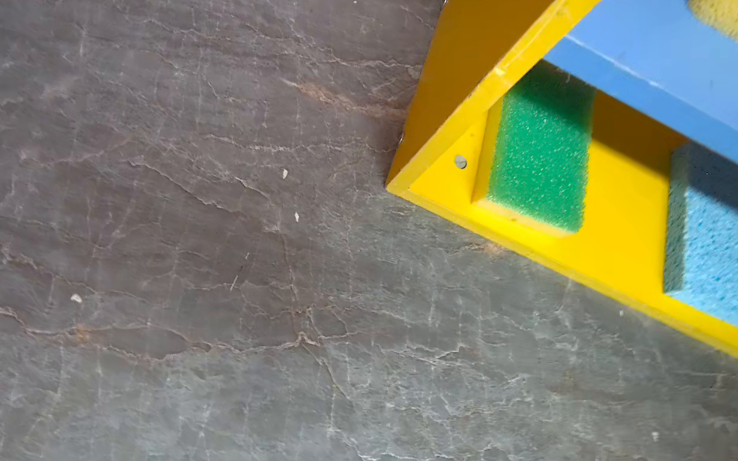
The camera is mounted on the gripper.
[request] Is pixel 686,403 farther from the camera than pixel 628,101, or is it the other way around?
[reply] pixel 686,403
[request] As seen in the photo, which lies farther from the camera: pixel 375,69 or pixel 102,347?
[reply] pixel 375,69
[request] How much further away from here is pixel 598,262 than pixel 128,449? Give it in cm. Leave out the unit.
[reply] 13.2
